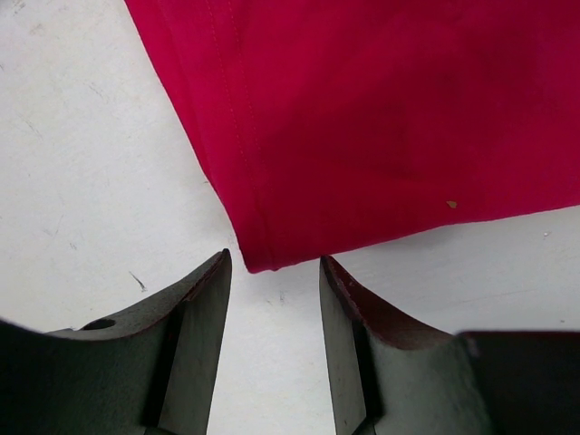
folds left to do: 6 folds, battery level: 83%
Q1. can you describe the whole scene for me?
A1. a red piece of fabric with a stitched hem is spread across the top of a whitish surface that has a few small marks on it. two dark gripper fingers reach in from the bottom, on either side of the space just below the fabric's corner.

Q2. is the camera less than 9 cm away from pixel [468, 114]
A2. no

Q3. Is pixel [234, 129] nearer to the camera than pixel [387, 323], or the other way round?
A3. pixel [387, 323]

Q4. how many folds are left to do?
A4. 6 folds

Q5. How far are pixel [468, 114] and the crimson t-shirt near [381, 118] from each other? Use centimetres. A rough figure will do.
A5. approximately 3 cm

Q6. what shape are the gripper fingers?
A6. tapered, narrowing toward the tips

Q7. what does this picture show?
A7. a piece of fabric lies on a pale surface, with its corner pointing toward a pair of dark gripper fingers.

